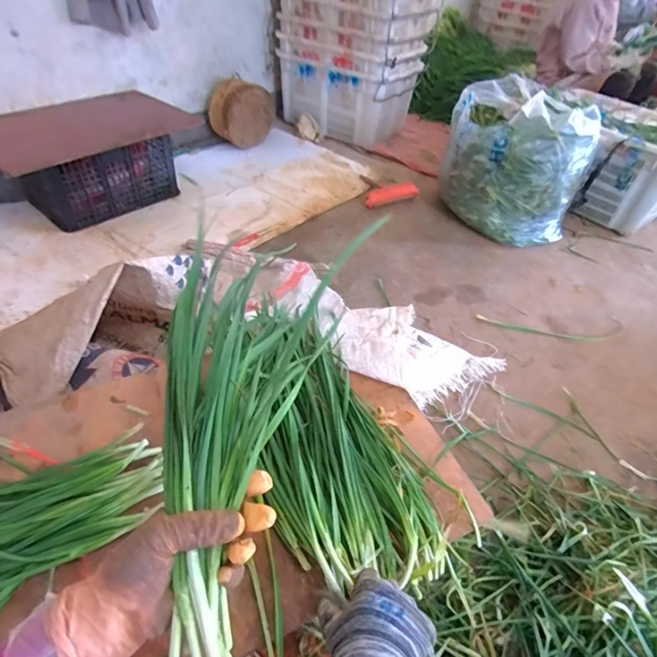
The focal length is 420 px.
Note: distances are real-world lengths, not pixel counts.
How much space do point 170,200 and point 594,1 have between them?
2230 millimetres

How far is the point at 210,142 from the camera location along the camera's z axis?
2427 millimetres

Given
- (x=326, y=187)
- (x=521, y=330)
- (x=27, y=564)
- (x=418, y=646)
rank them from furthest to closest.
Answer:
(x=326, y=187), (x=521, y=330), (x=27, y=564), (x=418, y=646)

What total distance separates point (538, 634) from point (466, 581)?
0.424 feet

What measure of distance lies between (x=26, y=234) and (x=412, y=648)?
5.890 feet

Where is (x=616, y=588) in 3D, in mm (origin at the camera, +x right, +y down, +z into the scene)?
(503, 453, 724)

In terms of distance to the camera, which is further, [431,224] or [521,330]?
[431,224]

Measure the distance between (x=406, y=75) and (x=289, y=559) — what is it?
240.9cm

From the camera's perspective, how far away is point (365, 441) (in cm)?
55.9

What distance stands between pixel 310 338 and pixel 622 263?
5.033ft

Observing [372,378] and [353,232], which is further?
[353,232]

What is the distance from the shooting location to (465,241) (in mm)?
1690

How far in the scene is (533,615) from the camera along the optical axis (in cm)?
71.7

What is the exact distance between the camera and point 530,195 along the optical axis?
1543mm

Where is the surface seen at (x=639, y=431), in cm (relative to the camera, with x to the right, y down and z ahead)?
(78.3, 26.0, 104.5)

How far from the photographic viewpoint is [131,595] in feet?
0.905

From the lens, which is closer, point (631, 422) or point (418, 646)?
point (418, 646)

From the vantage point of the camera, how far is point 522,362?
3.934 ft

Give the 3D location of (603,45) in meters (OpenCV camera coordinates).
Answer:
(1.423, -1.467, 2.152)

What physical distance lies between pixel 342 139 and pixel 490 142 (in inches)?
45.50

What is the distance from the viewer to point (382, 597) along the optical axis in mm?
378

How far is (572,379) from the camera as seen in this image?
3.817 ft

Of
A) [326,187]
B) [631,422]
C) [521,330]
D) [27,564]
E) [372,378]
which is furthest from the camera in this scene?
[326,187]
